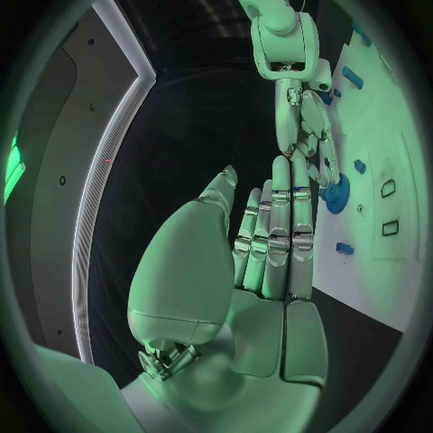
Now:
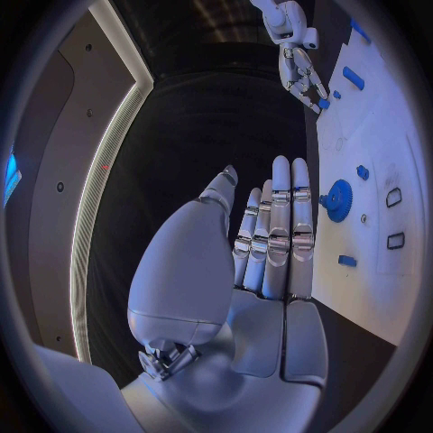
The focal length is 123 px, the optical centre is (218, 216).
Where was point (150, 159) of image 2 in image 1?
[152, 153]
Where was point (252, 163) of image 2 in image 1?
[253, 158]
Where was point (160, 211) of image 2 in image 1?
[162, 204]
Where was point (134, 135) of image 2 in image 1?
[136, 130]
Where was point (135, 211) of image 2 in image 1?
[138, 204]
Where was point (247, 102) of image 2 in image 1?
[249, 98]
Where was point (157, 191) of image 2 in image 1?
[160, 185]
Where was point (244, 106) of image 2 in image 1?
[247, 102]
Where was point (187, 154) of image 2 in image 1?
[189, 148]
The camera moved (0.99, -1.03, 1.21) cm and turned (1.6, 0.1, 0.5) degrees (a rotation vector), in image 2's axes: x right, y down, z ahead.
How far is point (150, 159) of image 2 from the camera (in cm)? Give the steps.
Same point in image 1: (152, 153)
Lens distortion: too large to triangulate
Depth ~ 72.1 cm
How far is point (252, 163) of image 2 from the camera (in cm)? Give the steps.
Same point in image 1: (253, 158)
Lens distortion: too large to triangulate
Depth ~ 55.8 cm
